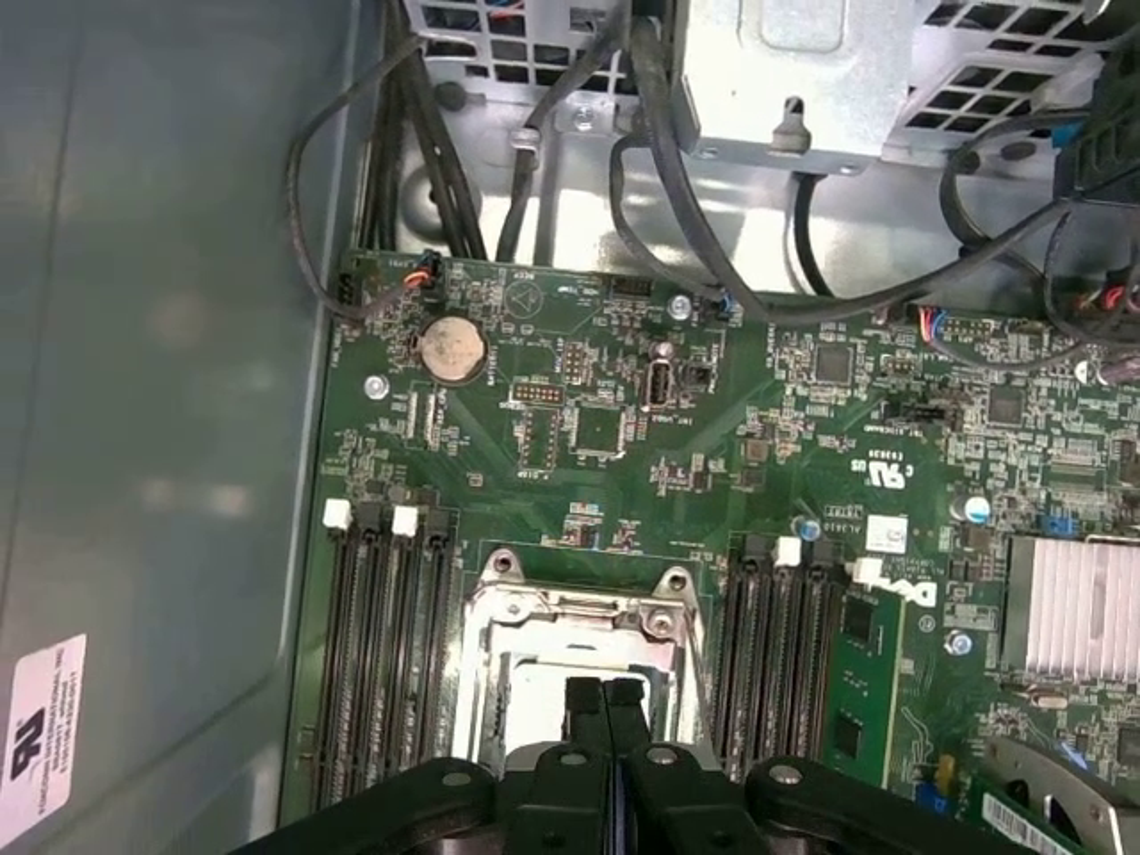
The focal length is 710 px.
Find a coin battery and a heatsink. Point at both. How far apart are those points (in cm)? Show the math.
Coin battery: at (447, 348), depth ≈ 22.1 cm
Heatsink: at (1069, 604), depth ≈ 21.7 cm
Difference in the image plane ≈ 20.9 cm
Depth difference = 22.1 − 21.7 = 0.4 cm
Distance = √(difference in the image plane² + depth difference²) = √(20.9² + 0.4²) = 20.9 cm
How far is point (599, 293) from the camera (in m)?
0.229
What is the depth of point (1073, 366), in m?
0.230
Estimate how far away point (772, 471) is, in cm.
22.8
